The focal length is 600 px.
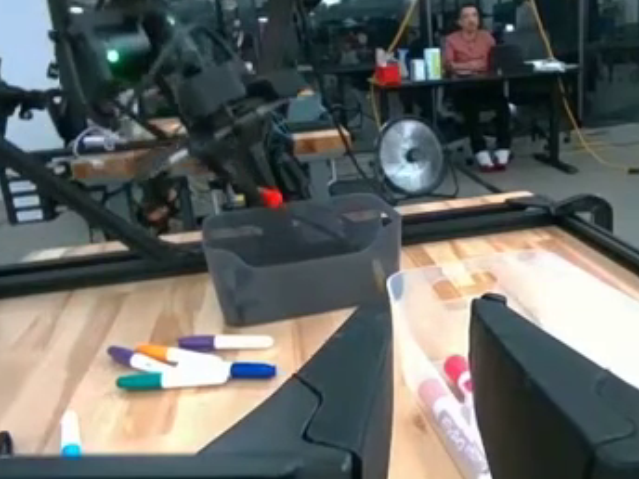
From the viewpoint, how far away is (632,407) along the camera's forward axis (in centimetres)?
6.4

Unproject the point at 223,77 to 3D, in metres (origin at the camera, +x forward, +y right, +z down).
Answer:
(0.563, -0.086, -0.149)

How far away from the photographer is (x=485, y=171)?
12.850ft

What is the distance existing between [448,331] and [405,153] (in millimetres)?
2959

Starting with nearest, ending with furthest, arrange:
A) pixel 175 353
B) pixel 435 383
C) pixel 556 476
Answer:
pixel 556 476
pixel 435 383
pixel 175 353

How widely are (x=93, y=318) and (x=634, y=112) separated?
177.75 inches

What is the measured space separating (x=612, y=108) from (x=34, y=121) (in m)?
3.84

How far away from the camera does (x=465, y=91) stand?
12.064ft

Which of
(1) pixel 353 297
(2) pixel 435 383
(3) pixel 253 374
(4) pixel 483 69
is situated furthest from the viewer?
(4) pixel 483 69

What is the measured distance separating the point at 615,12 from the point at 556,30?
504 millimetres

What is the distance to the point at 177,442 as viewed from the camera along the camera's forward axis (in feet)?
1.42

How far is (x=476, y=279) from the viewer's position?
635 millimetres

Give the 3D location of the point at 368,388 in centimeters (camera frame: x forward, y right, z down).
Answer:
(7.1, 0.6, 1.7)

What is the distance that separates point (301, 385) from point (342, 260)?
1.638 feet

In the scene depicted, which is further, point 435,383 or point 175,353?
point 175,353

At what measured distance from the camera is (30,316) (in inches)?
26.97

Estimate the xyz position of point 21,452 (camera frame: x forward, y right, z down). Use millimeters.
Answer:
(444, -205, 147)

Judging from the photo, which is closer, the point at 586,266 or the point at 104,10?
the point at 104,10

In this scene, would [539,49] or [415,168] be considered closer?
[415,168]

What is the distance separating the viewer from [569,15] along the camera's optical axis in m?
4.00

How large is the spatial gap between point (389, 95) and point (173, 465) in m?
3.69

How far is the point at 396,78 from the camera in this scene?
347.9 centimetres

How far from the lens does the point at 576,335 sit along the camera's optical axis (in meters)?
0.49
